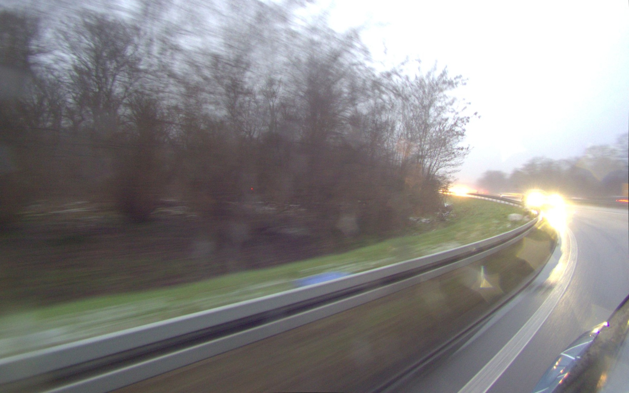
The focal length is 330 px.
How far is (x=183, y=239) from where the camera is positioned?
10.3m

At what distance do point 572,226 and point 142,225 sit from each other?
709 inches

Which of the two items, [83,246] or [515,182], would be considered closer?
[83,246]

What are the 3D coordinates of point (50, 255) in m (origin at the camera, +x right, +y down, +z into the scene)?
(-6.38, 1.48, 8.00)

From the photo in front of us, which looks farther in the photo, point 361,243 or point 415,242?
point 361,243

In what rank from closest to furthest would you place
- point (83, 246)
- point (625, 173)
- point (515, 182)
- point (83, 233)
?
point (83, 246) → point (515, 182) → point (83, 233) → point (625, 173)

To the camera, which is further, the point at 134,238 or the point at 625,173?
the point at 625,173

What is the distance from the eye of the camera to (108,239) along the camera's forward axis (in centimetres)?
951

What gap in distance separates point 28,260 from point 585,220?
75.8 ft

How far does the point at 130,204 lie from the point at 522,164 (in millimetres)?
12836

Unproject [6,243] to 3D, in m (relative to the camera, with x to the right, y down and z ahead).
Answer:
(-8.12, 1.30, 8.69)

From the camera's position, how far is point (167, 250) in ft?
29.9

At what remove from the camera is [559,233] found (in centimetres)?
1191

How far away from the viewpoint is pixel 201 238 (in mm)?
10273

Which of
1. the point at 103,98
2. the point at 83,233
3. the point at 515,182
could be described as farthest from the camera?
the point at 83,233

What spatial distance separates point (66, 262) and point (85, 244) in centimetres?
125

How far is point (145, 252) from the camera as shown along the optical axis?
8.96 m

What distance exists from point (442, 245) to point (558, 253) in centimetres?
371

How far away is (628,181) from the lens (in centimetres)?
5876

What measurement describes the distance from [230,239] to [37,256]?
188 inches

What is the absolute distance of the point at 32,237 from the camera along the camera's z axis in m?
9.45

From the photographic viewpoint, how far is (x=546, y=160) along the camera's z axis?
9.37 meters

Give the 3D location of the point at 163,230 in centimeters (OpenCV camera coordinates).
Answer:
(-503, 124, 1111)
